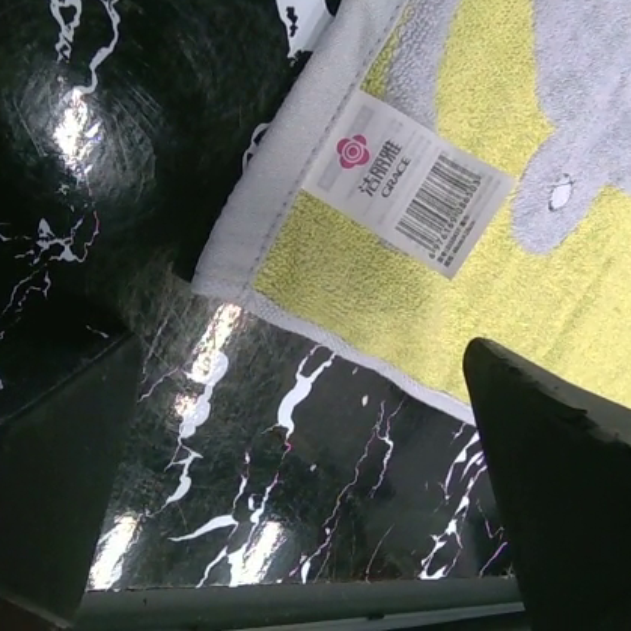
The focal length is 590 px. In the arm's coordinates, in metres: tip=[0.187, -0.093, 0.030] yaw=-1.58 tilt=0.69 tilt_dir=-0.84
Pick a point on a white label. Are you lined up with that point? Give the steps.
White label: pixel (384, 170)
Where the gripper would land, going straight down: (259, 314)
Offset right in the image ≈ 0.031 m
Offset up in the image ≈ 0.040 m
Image right, in the arm's axes = (cos(yaw), sin(yaw)) = (cos(-1.58), sin(-1.58)) = (-0.009, -1.000)
Image up, in the arm's axes = (-sin(yaw), cos(yaw)) = (1.000, -0.009)
Move = offset right × image right + offset up × image up = 0.031 × (-0.009, -1.000) + 0.040 × (1.000, -0.009) = (0.040, -0.031) m
Target = tip + move = (0.187, -0.093) + (0.040, -0.031) = (0.227, -0.124) m
Length of the move = √(0.040² + (-0.031)²) = 0.051 m
Lined up (within 0.02 m)? 0.051 ≥ 0.02, so no
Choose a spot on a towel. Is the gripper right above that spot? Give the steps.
Towel: pixel (595, 54)
Where the gripper would land, going straight down: (259, 314)
Offset right in the image ≈ 0.129 m
Offset up in the image ≈ 0.067 m
Image right, in the arm's axes = (cos(yaw), sin(yaw)) = (cos(-1.58), sin(-1.58)) = (-0.009, -1.000)
Image up, in the arm's axes = (-sin(yaw), cos(yaw)) = (1.000, -0.009)
Move = offset right × image right + offset up × image up = 0.129 × (-0.009, -1.000) + 0.067 × (1.000, -0.009) = (0.066, -0.130) m
Target = tip + move = (0.187, -0.093) + (0.066, -0.130) = (0.253, -0.223) m
Length of the move = √(0.066² + (-0.130)²) = 0.146 m
Lined up (within 0.02 m)? 0.146 ≥ 0.02, so no
